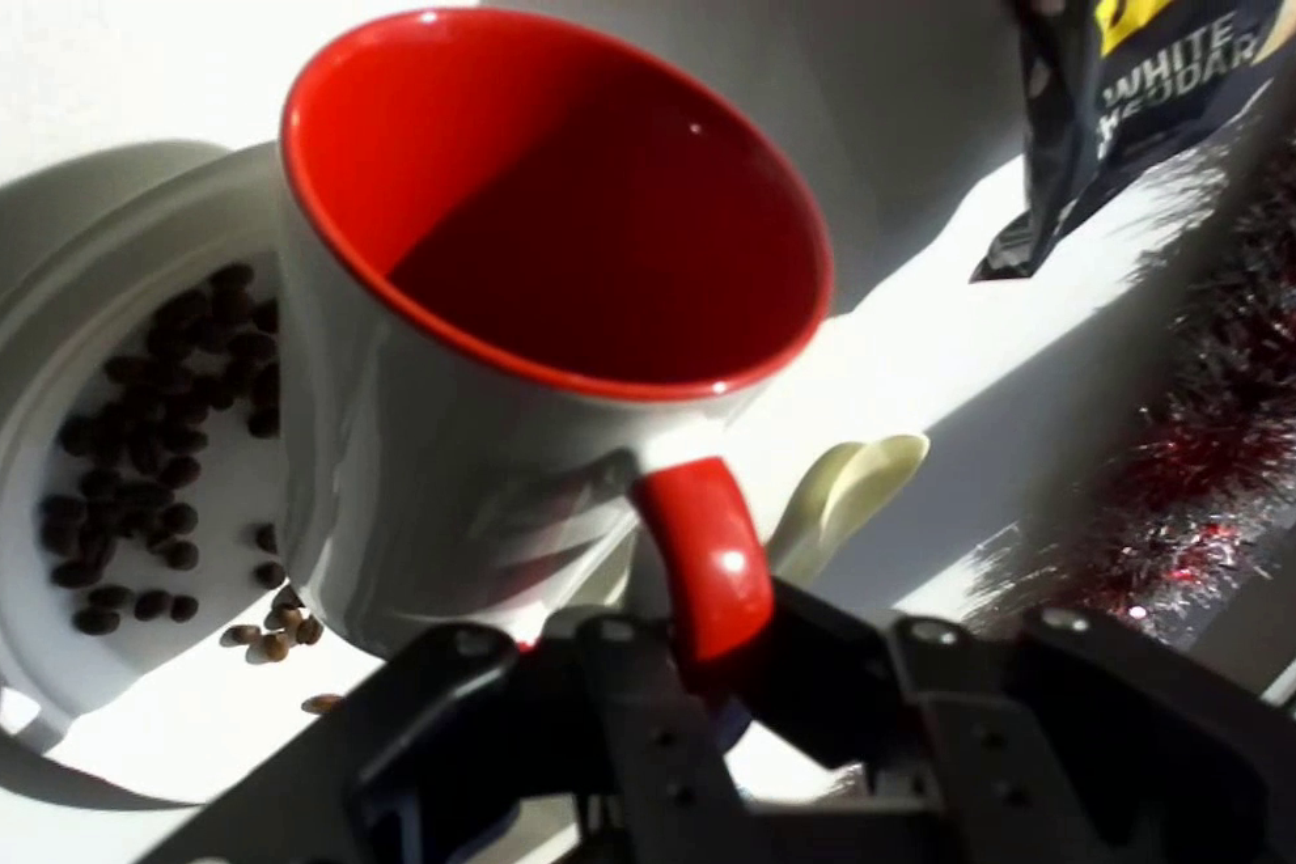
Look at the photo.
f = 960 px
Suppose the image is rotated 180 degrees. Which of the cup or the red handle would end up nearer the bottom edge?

the cup

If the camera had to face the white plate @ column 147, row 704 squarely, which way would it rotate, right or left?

left

